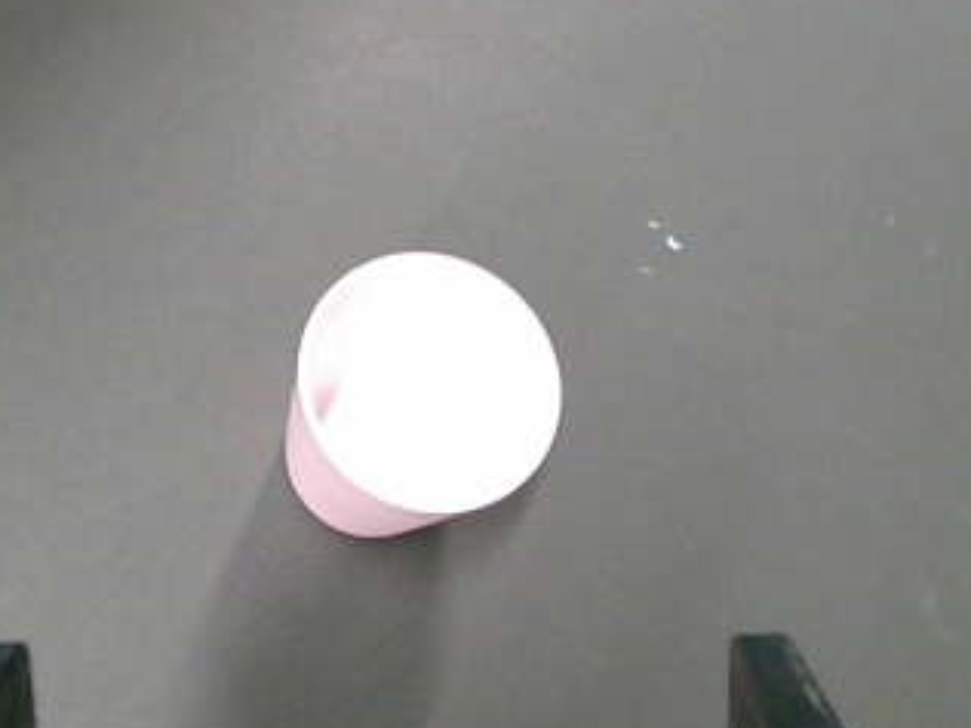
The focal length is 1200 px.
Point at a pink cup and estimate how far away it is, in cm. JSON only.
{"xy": [413, 440], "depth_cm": 40.0}
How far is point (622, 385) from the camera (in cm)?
44.6
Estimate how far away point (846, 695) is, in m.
0.421
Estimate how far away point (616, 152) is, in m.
0.490
